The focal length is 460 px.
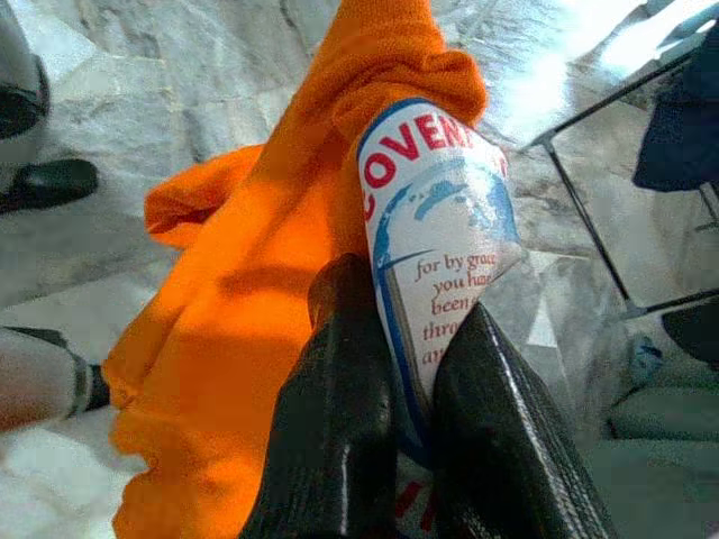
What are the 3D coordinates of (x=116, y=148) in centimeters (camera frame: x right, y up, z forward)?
(-41.6, 20.5, 78.4)

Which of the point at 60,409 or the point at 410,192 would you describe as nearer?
the point at 410,192

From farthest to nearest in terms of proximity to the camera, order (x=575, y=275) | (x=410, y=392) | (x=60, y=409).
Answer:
(x=575, y=275), (x=60, y=409), (x=410, y=392)

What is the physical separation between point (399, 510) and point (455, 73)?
8.0 cm

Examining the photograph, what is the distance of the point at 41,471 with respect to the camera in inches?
25.00

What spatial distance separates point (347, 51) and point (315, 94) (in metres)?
0.012

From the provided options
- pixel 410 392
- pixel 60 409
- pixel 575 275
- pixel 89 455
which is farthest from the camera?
pixel 575 275

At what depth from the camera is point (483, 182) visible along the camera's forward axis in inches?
2.67

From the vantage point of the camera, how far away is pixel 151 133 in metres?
0.816

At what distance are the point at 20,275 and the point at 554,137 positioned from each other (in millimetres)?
1224

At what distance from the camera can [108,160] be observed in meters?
0.774

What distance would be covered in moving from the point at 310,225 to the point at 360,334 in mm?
58

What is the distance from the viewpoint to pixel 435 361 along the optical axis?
63mm

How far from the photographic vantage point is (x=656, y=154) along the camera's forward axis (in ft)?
2.533

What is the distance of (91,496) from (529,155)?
121.0 centimetres

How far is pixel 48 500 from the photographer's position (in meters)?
0.631

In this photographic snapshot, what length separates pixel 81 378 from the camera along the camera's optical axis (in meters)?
0.419

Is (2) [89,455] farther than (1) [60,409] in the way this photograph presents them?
Yes

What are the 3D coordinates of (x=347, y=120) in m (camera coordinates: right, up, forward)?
(-0.002, 0.032, 0.099)

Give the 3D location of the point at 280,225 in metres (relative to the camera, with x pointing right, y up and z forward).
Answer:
(-0.020, 0.011, 0.118)

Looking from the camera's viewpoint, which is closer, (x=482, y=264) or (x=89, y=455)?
(x=482, y=264)

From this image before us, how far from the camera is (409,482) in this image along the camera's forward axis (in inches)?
2.56

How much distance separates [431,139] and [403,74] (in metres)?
0.033
